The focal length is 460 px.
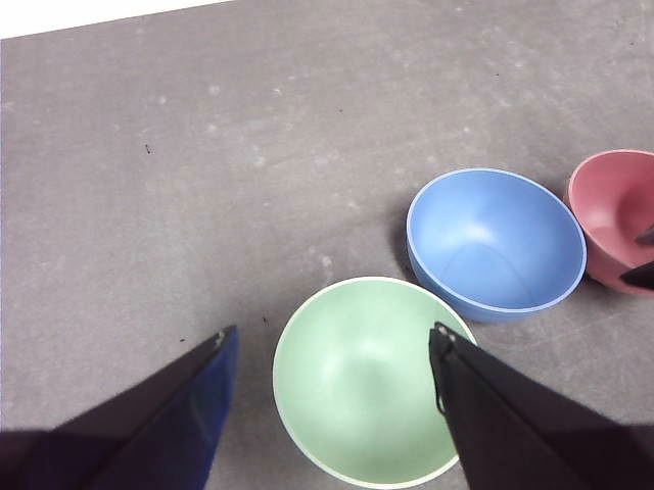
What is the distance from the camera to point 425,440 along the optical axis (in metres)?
0.331

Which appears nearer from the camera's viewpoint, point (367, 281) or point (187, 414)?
point (187, 414)

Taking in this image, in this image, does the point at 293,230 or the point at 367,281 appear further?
the point at 293,230

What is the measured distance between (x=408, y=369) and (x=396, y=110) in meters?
0.345

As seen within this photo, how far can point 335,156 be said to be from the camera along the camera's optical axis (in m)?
0.546

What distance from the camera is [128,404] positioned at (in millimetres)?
87

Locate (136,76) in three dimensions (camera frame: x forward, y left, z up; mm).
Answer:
(620, 263, 226)

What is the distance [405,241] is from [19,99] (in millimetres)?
519

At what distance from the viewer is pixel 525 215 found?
43.8cm

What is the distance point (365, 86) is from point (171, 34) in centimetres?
29.8

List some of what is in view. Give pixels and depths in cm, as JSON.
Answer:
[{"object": "blue bowl", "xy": [498, 244], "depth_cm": 45.9}, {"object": "green bowl", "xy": [367, 381], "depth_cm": 38.4}]

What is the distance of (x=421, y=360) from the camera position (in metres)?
0.377

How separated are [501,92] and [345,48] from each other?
22.3 centimetres

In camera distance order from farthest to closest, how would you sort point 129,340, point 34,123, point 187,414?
point 34,123 > point 129,340 > point 187,414

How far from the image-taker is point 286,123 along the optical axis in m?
0.576

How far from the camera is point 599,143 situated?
1.844 feet

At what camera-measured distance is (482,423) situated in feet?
0.323

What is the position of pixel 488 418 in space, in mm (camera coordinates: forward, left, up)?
(95, -31, -35)
